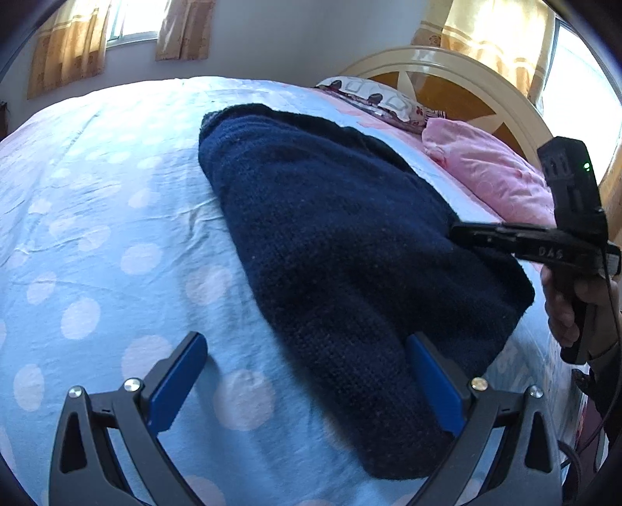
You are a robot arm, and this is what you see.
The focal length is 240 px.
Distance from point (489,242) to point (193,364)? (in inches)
9
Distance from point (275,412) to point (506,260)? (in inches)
8
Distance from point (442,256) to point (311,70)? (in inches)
88
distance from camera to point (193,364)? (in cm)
9
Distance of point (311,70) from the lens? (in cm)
157
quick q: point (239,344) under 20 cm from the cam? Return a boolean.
True
